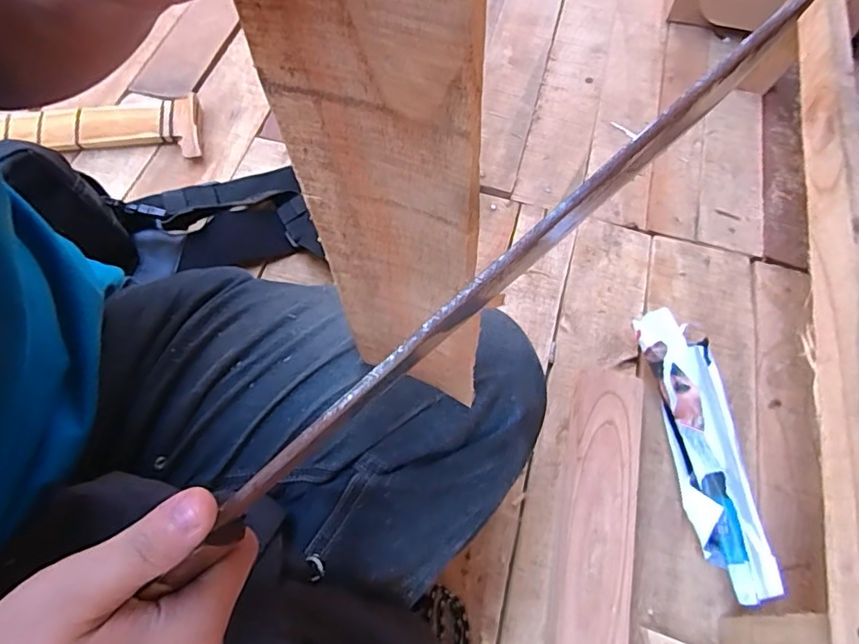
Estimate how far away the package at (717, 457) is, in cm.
50.5
